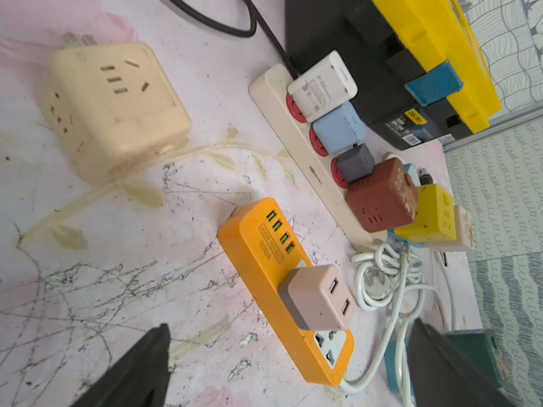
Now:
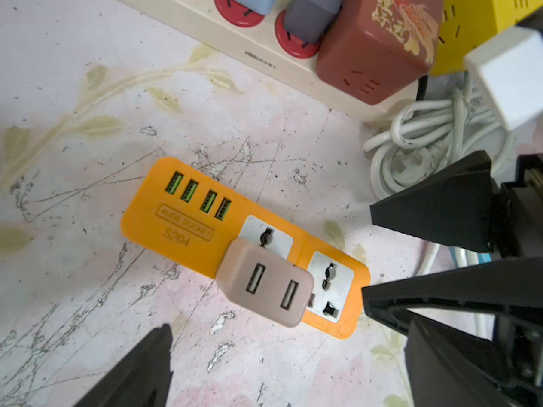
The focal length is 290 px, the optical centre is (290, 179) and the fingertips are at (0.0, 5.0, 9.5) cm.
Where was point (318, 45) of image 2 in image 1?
[349, 184]
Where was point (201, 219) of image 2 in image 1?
[279, 246]
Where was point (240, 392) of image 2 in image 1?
out of view
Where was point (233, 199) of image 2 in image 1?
[296, 245]
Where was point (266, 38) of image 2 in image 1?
[326, 166]
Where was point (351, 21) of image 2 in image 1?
[383, 180]
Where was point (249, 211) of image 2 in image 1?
[302, 258]
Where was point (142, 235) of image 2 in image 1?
[248, 236]
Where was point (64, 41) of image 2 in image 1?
[223, 105]
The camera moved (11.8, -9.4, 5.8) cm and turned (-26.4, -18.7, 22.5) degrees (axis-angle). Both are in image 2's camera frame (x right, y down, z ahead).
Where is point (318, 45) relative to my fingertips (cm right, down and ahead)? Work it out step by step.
Same point in image 1: (349, 184)
Lens distortion: small
Without the rotation = (349, 184) rotated by (26.4, 18.7, -22.5) degrees = (440, -20)
Parallax in x = 440 - 318 = 122 px
Pixels from centre = 440 - 290 = 150 px
Depth = (focal length * move right - pixels from centre * move ahead) / parallax = (290 * 11.8 - 150 * 5.8) / 122 = (3422 - 870) / 122 = 2552 / 122 = 20.9 cm
Right of the camera ~ 2.0 cm
Down from the camera ~ -9.1 cm
From the fingertips = (right, down, depth) - fingertips = (2.0, -9.1, 20.9) - (0.0, 5.0, 9.5) = (2.0, -14.1, 11.4) cm
Is that point where the fingertips would close? no
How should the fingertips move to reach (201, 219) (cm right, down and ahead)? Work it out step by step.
Same point in image 1: (279, 246)
Lens distortion: small
Without the rotation = (279, 246) rotated by (26.4, 18.7, -22.5) degrees = (376, 91)
Parallax in x = 376 - 201 = 175 px
Pixels from centre = 376 - 290 = 86 px
Depth = (focal length * move right - pixels from centre * move ahead) / parallax = (290 * 11.8 - 86 * 5.8) / 175 = (3422 - 498.8) / 175 = 2923.2 / 175 = 16.7 cm
Right of the camera = (x - centre x) * depth / focal length = (201 - 290) * 16.7 / 290 = -5.1 cm
Down from the camera = (y - centre y) * depth / focal length = (219 - 179) * 16.7 / 290 = 2.3 cm
From the fingertips = (right, down, depth) - fingertips = (-5.1, 2.3, 16.7) - (0.0, 5.0, 9.5) = (-5.1, -2.7, 7.2) cm
Is that point where the fingertips would close? no
